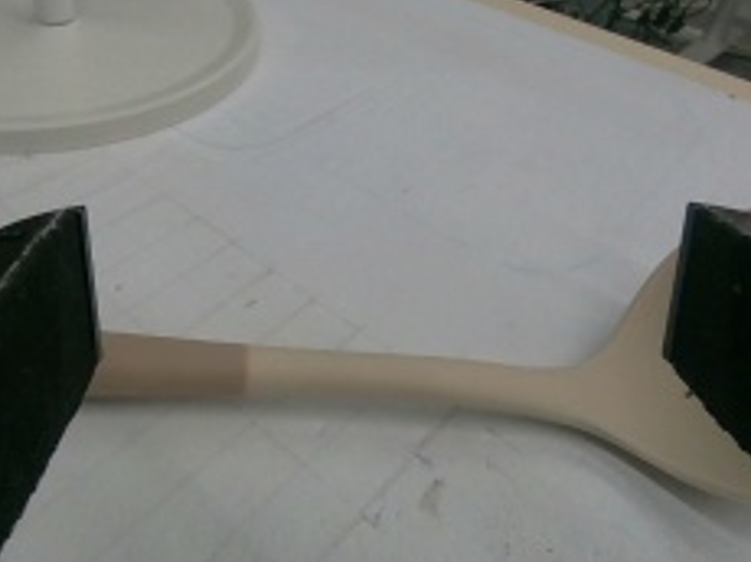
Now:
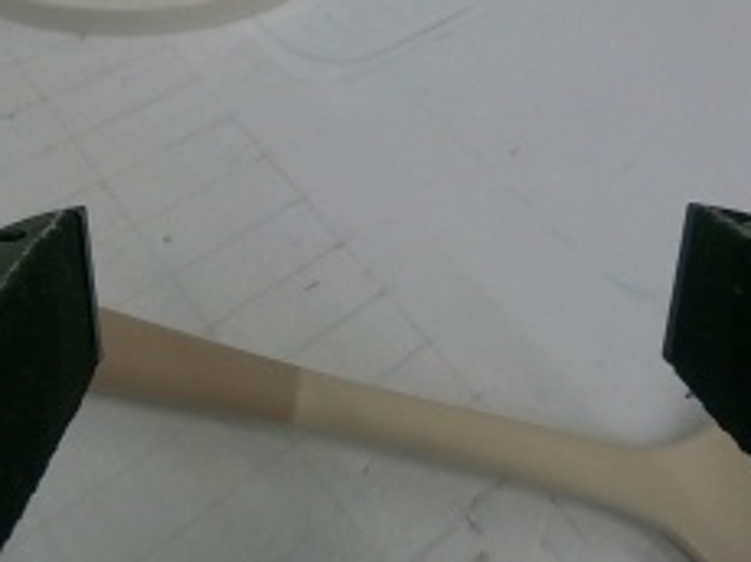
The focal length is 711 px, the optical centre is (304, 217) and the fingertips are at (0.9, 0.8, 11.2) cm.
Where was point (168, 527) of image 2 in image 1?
[146, 502]
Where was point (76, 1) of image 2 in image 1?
[16, 126]
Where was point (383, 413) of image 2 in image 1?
[328, 376]
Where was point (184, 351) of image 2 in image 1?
[151, 349]
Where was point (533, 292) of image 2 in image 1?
[442, 282]
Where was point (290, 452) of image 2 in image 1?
[250, 428]
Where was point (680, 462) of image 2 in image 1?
[592, 375]
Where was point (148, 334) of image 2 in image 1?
[124, 341]
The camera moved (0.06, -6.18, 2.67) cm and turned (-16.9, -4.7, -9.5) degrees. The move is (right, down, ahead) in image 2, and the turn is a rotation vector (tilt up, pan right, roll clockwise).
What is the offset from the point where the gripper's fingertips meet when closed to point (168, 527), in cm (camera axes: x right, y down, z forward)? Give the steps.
Same point in image 1: (146, 502)
Lens distortion: small
Without the rotation = (146, 502) rotated by (16.9, 4.7, 9.5) degrees = (190, 254)
Parallax in y = 254 - 527 = -273 px
Pixels from centre = 254 - 217 = 37 px
Depth = (focal length × move down - pixels from centre × move ahead) / parallax = (711 × (-6.18) - 37 × 2.67) / (-273) = (-4393.98 - 98.79) / (-273) = -4492.77 / (-273) = 16.5 cm
Right of the camera = (x - centre x) × depth / focal length = (168 - 304) × 16.5 / 711 = -3.2 cm
Down from the camera = (y - centre y) × depth / focal length = (527 - 217) × 16.5 / 711 = 7.2 cm
From the fingertips = (right, down, depth) - fingertips = (-3.2, 7.2, 16.5) - (0.9, 0.8, 11.2) = (-4.1, 6.4, 5.3) cm
Would the fingertips close on that exact spot? no
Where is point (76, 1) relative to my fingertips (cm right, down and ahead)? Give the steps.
Same point in image 1: (16, 126)
Lens distortion: small
Without the rotation = (16, 126) rotated by (16.9, 4.7, 9.5) degrees = (96, -142)
Parallax in y = -142 - 1 = -143 px
Pixels from centre = -142 - 217 = -359 px
Depth = (focal length × move down - pixels from centre × move ahead) / parallax = (711 × (-6.18) - (-359) × 2.67) / (-143) = (-4393.98 - (-958.53)) / (-143) = -3435.45 / (-143) = 24.0 cm
Right of the camera = (x - centre x) × depth / focal length = (76 - 304) × 24.0 / 711 = -7.7 cm
Down from the camera = (y - centre y) × depth / focal length = (1 - 217) × 24.0 / 711 = -7.3 cm
From the fingertips = (right, down, depth) - fingertips = (-7.7, -7.3, 24.0) - (0.9, 0.8, 11.2) = (-8.6, -8.1, 12.8) cm
Would the fingertips close on that exact spot? no
